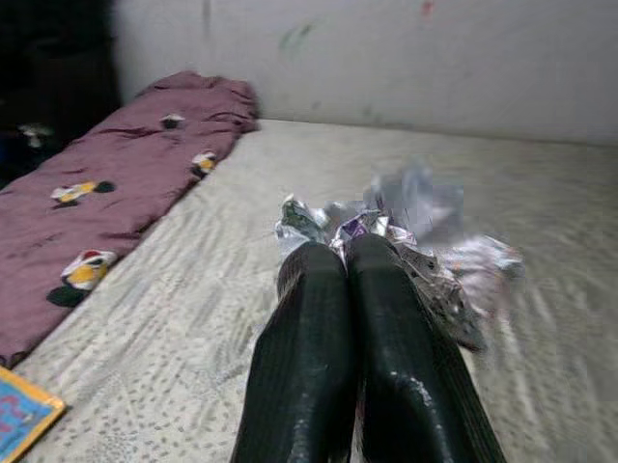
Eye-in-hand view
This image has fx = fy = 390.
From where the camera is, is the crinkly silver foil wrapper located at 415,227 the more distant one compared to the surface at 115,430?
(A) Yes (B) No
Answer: B
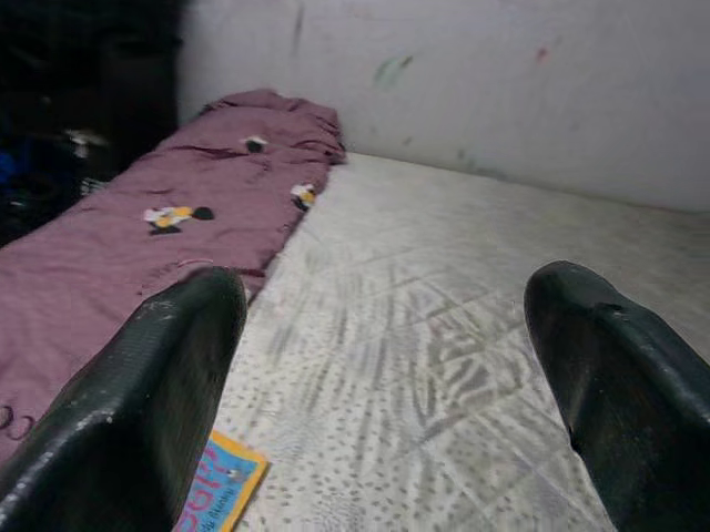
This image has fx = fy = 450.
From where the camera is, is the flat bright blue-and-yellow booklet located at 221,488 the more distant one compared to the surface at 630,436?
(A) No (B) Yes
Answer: B
